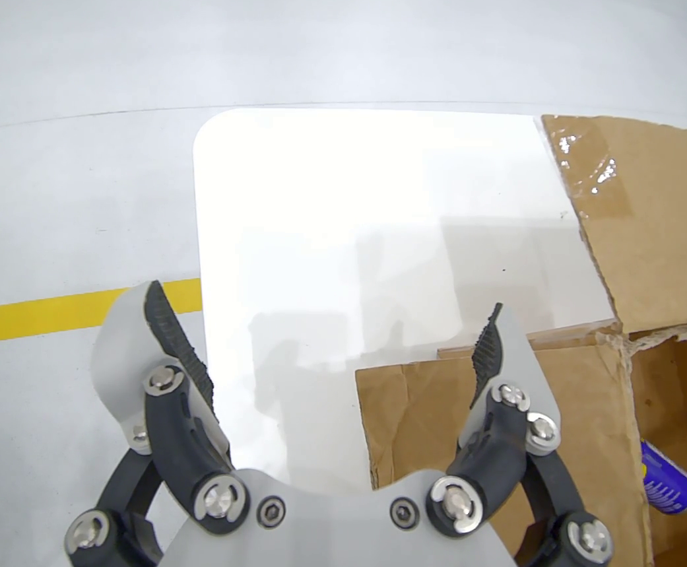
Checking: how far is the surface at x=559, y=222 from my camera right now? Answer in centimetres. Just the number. 35.1
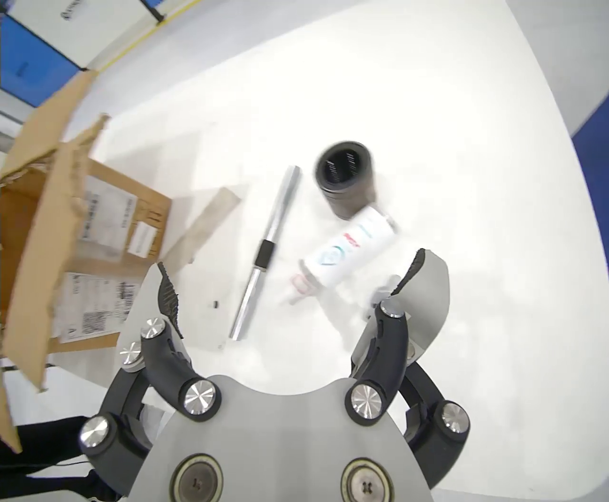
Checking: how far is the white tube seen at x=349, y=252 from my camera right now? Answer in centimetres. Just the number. 21.0
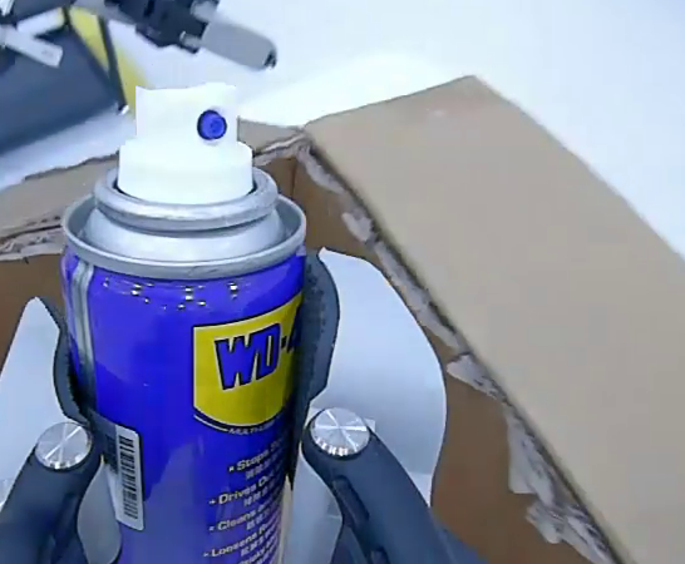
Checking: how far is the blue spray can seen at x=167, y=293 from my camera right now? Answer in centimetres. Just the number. 9.2
